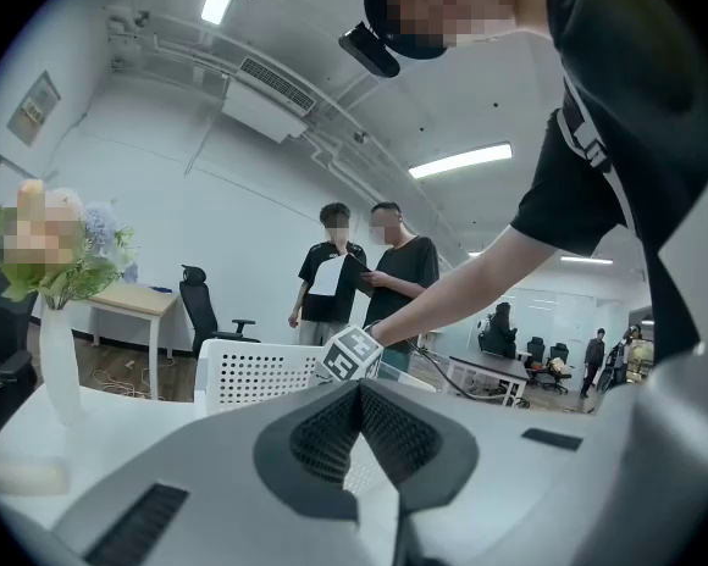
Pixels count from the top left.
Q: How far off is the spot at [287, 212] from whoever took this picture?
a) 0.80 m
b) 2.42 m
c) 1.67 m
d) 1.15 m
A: b
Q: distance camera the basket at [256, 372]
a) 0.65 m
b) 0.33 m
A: b
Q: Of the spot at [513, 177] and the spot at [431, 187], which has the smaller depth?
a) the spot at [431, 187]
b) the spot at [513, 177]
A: b
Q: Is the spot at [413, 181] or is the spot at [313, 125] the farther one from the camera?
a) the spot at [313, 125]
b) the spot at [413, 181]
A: b
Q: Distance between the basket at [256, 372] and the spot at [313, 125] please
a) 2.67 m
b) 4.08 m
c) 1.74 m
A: a
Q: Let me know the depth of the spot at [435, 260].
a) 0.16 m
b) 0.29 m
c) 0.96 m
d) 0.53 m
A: c
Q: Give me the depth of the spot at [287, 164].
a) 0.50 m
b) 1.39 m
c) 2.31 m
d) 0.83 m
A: c
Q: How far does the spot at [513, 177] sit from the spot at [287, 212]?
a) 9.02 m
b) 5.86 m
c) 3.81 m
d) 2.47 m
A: c
